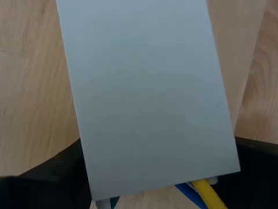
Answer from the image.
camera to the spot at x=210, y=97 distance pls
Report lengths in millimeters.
75 millimeters
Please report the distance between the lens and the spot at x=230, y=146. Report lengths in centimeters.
7.4 centimeters
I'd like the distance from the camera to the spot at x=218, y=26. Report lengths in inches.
4.5 inches
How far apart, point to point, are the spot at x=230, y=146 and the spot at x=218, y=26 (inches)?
3.0 inches
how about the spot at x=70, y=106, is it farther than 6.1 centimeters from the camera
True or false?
true
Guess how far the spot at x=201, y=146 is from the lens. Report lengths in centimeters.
7.3 centimeters
